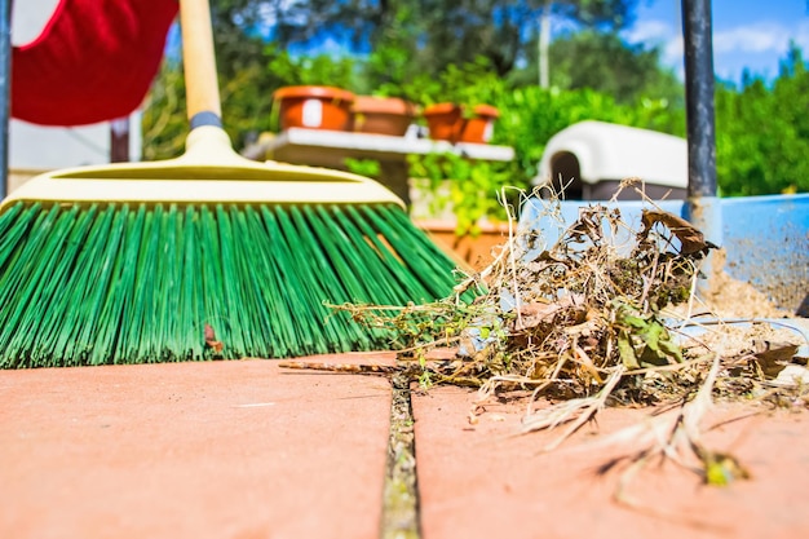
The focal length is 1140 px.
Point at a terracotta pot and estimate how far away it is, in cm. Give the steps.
Location: (314, 107)
Edge pixels: (279, 105), (350, 110)
Size in the image = sqrt((350 - 279)^2 + (110 - 105)^2) = 71 px
Physical size: about 24.0 cm
Depth = focal length * physical size / size in the image = 1140 * 24.0 / 71 = 385.4 cm
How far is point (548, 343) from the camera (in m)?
2.024
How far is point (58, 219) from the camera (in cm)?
240.4
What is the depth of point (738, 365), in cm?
201.9
